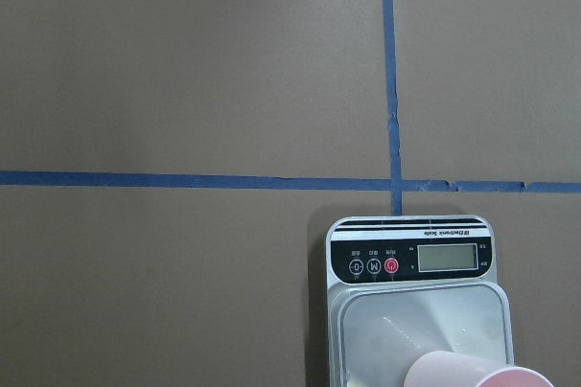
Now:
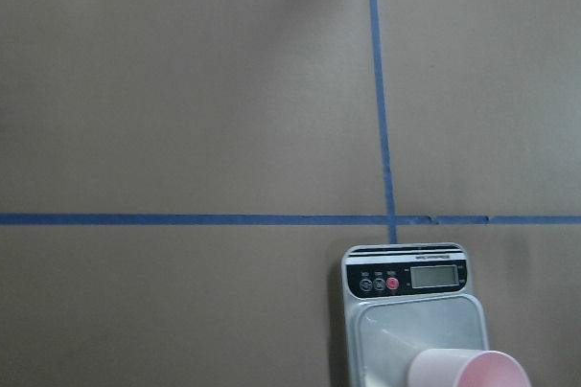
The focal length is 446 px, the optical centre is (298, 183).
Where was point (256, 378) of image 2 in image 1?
[213, 378]
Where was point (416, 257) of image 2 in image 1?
[425, 232]
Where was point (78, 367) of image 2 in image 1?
out of view
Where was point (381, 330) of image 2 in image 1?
[372, 325]
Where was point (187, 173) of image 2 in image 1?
[129, 121]
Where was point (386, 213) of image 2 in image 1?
[390, 176]
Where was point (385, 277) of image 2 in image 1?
[383, 257]
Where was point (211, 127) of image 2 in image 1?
[162, 62]
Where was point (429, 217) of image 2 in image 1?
[445, 183]
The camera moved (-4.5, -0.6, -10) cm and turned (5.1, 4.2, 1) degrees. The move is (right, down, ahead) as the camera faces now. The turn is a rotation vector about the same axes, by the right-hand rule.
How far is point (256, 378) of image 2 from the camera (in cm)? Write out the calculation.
Same point in image 1: (213, 378)
Lens distortion: small
Without the rotation = (213, 378) rotated by (-5.1, -4.2, -1) degrees = (178, 433)
Disparity in x = 178 − 256 = -78 px
Pixels from centre = 178 − 298 = -120 px
Depth = (focal length × move right − pixels from centre × move ahead) / disparity = (446 × (-4.5) − (-120) × (-10)) / (-78) = (-2007 − 1200) / (-78) = -3207 / (-78) = 41.1 cm
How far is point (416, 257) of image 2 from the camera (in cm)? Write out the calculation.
Same point in image 1: (425, 232)
Lens distortion: small
Without the rotation = (425, 232) rotated by (-5.1, -4.2, -1) degrees = (393, 269)
Disparity in x = 393 − 416 = -23 px
Pixels from centre = 393 − 298 = 95 px
Depth = (focal length × move right − pixels from centre × move ahead) / disparity = (446 × (-4.5) − 95 × (-10)) / (-23) = (-2007 − (-950)) / (-23) = -1057 / (-23) = 46.0 cm
